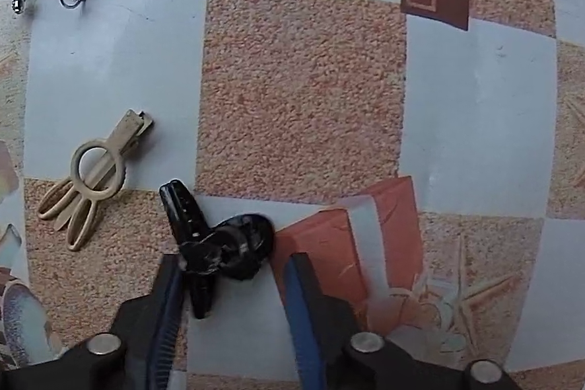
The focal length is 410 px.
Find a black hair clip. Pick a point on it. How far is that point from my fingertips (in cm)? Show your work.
Where the fingertips would meet: pixel (235, 277), depth: about 12.9 cm
Black hair clip: pixel (234, 249), depth: about 11.8 cm
Forward = object depth - fingertip depth = 11.8 - 12.9 = -1.1 cm
Right of the fingertips: about -0.1 cm
Down from the fingertips: about -1.2 cm
Distance = sqrt(forward^2 + right^2 + down^2) = sqrt((-1.1)^2 + (-0.1)^2 + (-1.2)^2) = 1.6 cm
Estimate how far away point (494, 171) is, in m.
0.117
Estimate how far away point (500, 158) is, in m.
0.116
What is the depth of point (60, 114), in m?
0.129
